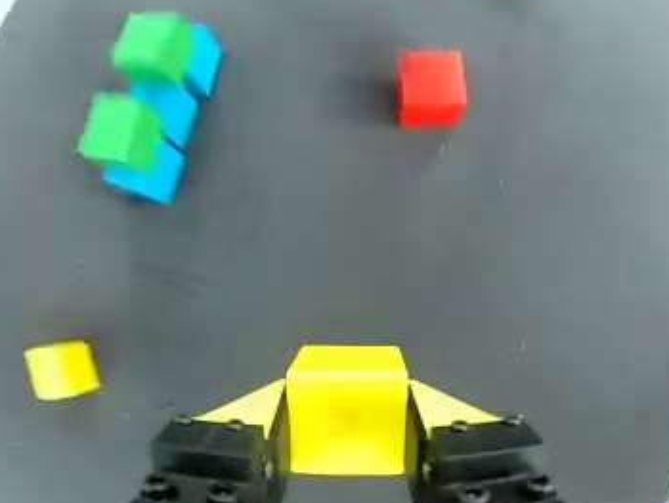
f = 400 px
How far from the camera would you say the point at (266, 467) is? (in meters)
0.075 meters.
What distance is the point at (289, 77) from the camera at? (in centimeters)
21.6 centimeters.
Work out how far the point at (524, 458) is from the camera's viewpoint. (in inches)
2.6 inches.
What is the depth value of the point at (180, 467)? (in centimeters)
7.1 centimeters.
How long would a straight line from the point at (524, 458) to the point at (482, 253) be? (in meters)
0.144 meters.
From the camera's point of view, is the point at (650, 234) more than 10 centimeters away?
Yes.
